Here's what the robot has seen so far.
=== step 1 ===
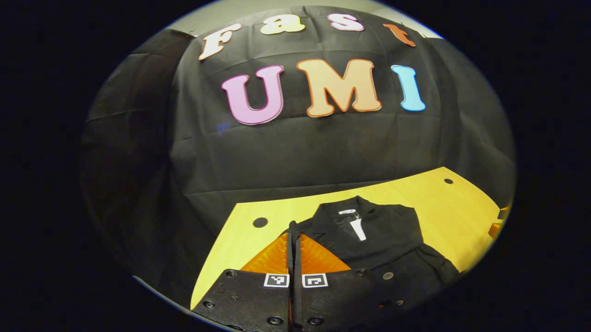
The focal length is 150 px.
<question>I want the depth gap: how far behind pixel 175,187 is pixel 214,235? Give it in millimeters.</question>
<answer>196 mm.</answer>
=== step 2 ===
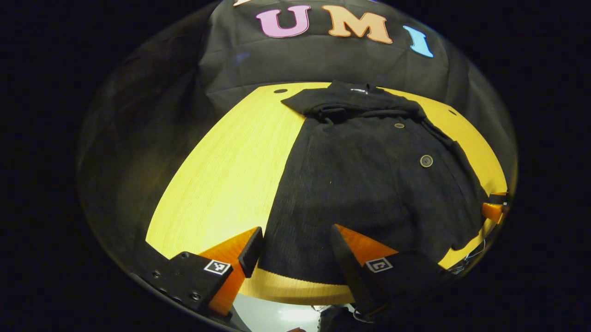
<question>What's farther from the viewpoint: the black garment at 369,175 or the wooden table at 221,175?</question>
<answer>The wooden table.</answer>
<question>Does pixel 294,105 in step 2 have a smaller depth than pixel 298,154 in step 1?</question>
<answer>Yes.</answer>
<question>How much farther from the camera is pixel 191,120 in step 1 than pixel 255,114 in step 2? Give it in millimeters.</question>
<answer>245 mm.</answer>
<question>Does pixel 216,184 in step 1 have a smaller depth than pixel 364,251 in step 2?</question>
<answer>No.</answer>
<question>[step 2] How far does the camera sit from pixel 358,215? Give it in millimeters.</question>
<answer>131 mm.</answer>
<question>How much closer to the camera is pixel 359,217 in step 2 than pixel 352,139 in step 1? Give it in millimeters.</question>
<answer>444 mm.</answer>
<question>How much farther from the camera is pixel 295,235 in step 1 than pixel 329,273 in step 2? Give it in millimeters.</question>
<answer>32 mm.</answer>
